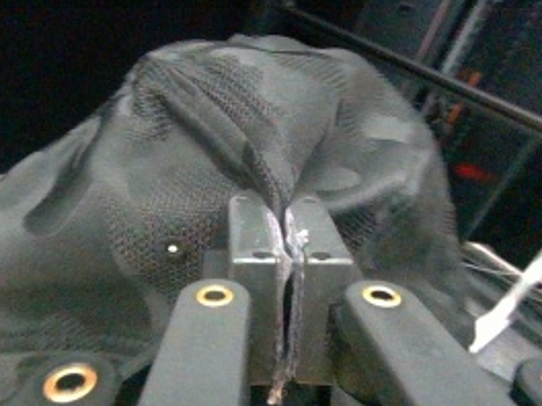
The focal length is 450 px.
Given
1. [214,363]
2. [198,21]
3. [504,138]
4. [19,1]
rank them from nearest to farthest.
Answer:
[214,363] → [19,1] → [198,21] → [504,138]

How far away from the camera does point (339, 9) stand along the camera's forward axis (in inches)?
55.36

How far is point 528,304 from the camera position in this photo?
6.206ft

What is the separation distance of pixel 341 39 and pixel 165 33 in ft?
1.548

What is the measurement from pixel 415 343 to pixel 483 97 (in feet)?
3.498

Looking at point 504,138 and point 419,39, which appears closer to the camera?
point 419,39

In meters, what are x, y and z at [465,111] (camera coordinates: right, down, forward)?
(0.811, -0.385, 1.970)

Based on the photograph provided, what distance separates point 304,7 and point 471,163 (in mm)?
913

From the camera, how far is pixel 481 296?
184.6 cm

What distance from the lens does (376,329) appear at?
0.067 meters

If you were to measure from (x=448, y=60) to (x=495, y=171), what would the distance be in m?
0.610

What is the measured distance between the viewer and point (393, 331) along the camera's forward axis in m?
0.066

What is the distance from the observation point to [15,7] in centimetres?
87.9

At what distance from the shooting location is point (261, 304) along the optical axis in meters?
0.083

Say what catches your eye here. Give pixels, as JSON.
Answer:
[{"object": "cap", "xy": [204, 228]}]

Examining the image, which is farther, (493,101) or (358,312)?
(493,101)

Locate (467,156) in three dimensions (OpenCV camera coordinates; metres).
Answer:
(0.786, -0.186, 1.888)

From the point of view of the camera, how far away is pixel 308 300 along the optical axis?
0.275 feet
